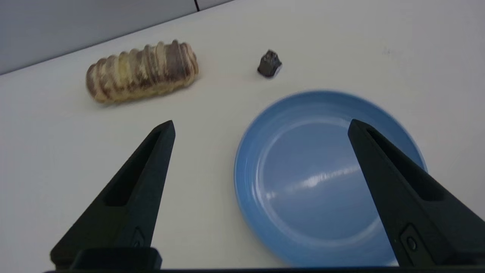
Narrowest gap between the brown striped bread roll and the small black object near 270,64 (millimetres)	83
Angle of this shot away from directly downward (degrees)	24
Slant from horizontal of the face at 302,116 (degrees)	25
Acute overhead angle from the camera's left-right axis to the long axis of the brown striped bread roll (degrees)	13
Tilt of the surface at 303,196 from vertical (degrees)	88
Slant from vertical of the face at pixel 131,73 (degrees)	69
